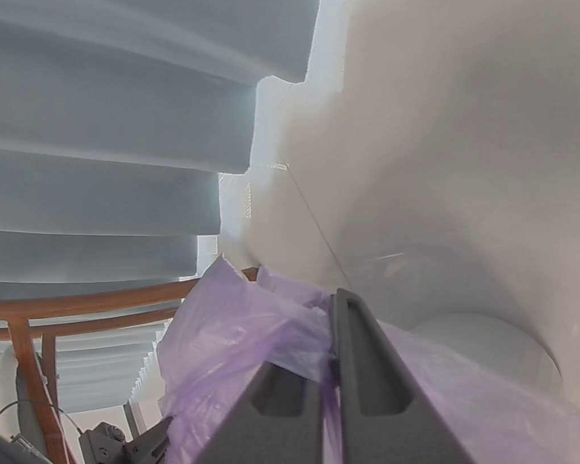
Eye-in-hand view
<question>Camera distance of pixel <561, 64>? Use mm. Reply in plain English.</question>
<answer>From the lens, pixel <561, 64> is about 148 mm away.</answer>
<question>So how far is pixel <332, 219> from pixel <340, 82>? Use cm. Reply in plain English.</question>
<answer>Measured point to point, pixel <332, 219> and pixel <340, 82> are 18.2 cm apart.</answer>
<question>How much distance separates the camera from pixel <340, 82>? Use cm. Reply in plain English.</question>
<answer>In this image, the depth of pixel <340, 82> is roughly 34.6 cm.</answer>
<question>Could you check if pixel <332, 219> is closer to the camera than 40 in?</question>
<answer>yes</answer>
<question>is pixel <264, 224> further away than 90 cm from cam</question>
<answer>no</answer>
